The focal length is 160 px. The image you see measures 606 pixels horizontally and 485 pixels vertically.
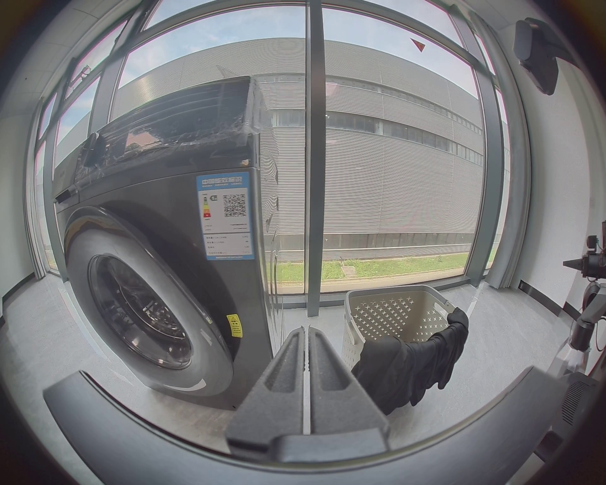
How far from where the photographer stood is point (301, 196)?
0.800 metres

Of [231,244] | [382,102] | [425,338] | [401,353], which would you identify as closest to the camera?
[231,244]

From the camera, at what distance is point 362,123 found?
71.5 cm

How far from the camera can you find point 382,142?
2.465 feet

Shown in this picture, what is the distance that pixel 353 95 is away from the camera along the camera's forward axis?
25.80 inches

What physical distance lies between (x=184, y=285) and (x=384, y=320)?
2.258 ft

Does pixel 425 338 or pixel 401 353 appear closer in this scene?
pixel 401 353

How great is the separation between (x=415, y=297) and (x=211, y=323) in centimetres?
68.9

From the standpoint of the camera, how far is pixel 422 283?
42.19 inches

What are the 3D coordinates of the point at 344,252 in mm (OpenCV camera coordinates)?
(249, 57, 949)

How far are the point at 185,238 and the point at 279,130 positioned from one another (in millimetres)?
750

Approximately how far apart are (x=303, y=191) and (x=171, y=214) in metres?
0.683

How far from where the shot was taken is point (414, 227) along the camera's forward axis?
93.3 cm

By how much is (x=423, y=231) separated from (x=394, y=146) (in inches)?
22.86

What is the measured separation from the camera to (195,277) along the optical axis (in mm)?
207

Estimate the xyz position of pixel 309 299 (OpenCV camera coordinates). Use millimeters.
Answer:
(40, 302, 843)

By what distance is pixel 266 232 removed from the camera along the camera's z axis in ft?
0.794

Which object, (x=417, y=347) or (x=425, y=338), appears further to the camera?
(x=425, y=338)

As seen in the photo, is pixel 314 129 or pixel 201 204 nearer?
pixel 201 204

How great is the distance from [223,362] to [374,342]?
31.5cm

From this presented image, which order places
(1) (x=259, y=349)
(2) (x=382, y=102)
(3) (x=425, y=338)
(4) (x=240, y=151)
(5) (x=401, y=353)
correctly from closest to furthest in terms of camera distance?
(4) (x=240, y=151), (1) (x=259, y=349), (5) (x=401, y=353), (3) (x=425, y=338), (2) (x=382, y=102)

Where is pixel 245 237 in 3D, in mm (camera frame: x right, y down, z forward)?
(-70, -6, 195)

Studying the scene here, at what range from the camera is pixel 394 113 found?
691mm
